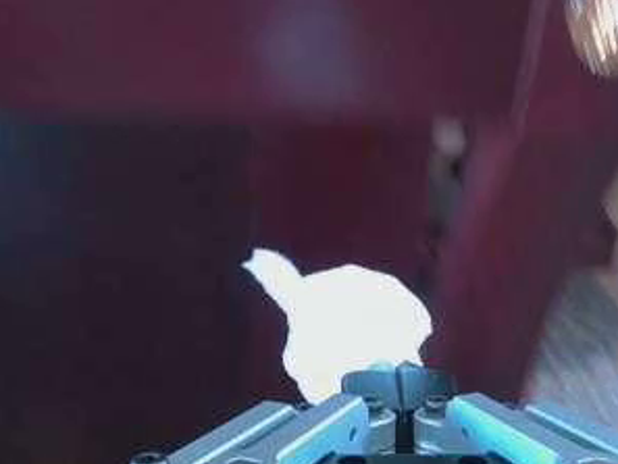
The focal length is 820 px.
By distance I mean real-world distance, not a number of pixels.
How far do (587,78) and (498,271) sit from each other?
12.8 cm

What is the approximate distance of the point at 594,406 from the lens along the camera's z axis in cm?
111.9

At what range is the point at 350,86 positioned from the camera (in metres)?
0.341

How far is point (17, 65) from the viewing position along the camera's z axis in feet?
1.050

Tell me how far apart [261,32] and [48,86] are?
86 mm

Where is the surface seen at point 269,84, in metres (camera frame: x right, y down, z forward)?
(-0.016, -0.061, 0.337)

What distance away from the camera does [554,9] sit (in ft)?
1.083

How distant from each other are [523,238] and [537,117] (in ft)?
0.276

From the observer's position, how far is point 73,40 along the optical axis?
319mm

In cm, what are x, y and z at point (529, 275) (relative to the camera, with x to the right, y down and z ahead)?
(12.0, 2.4, 43.9)

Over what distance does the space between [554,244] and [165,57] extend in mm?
224

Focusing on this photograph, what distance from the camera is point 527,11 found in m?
0.331

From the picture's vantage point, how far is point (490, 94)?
34.8 centimetres

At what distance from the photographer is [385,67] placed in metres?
0.337

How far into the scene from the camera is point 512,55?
340 mm

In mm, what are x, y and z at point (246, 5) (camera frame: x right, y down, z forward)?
(-24, -90, 321)
